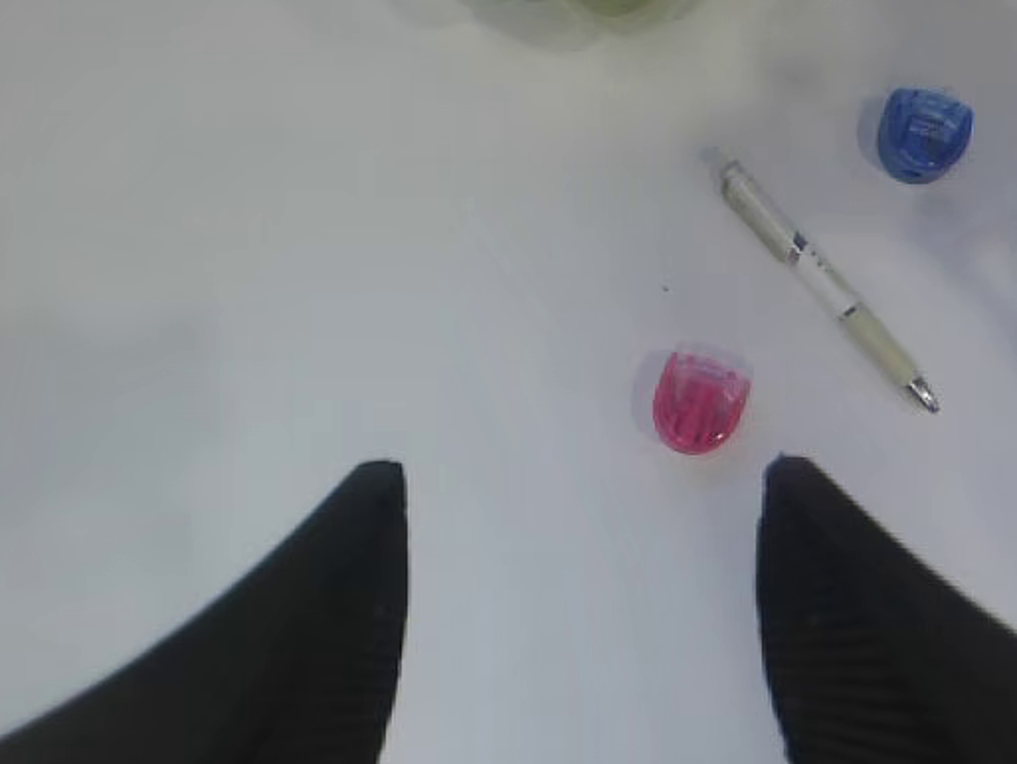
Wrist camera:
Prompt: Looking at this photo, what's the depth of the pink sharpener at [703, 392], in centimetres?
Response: It's about 41.2 centimetres away.

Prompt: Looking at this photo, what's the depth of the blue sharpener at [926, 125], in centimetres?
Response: It's about 43.4 centimetres away.

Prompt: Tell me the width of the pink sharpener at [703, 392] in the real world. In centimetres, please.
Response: Something like 3.6 centimetres.

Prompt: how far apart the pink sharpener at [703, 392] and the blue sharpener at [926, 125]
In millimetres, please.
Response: The distance is about 156 millimetres.

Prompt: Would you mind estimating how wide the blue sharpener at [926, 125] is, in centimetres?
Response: Around 3.6 centimetres across.

